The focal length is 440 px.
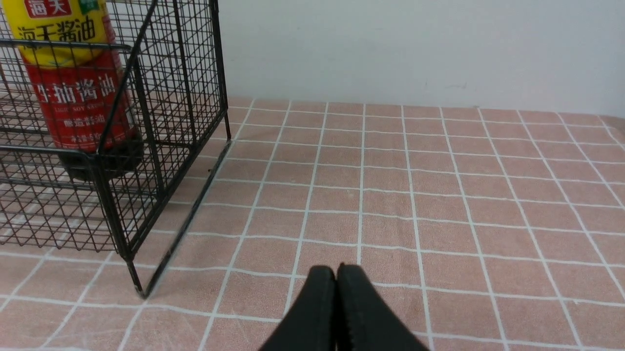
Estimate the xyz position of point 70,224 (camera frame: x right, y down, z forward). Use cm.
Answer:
(-19.3, 3.6, 35.4)

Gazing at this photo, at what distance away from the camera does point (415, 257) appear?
337 millimetres

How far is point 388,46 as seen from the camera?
0.531 meters

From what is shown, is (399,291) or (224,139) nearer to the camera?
(399,291)

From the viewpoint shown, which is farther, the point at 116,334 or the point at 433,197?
the point at 433,197

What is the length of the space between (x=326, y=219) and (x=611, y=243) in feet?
0.756

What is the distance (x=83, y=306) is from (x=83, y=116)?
0.420 ft

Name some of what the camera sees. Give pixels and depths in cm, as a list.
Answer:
- red-label bottle [80, 98]: 30.1 cm

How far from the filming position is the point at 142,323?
0.915ft

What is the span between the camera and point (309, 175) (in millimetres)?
425

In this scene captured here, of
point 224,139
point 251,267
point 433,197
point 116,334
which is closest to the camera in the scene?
point 116,334

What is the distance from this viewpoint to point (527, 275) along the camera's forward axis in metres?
0.326

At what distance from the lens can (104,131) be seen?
0.734 ft

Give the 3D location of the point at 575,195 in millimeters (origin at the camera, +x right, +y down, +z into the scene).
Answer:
(244, 15, 412)

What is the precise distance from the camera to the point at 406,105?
1.870 feet

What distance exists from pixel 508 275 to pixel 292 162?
0.220 metres

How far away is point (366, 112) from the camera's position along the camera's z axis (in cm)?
54.4

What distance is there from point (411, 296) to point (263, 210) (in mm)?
142
